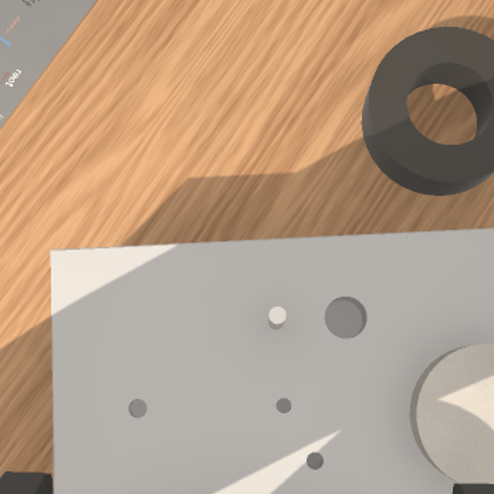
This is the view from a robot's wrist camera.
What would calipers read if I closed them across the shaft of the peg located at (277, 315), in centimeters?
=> 0.5
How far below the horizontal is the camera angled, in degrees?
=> 79
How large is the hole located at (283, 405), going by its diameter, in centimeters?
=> 0.5
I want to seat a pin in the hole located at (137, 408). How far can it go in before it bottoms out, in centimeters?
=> 0.4
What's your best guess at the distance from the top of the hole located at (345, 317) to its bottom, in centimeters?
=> 1.0
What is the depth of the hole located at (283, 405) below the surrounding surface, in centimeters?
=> 0.5
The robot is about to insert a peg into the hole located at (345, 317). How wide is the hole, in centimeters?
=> 1.3
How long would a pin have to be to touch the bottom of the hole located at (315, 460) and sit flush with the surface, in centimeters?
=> 1.0
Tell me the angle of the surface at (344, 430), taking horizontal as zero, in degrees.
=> 0
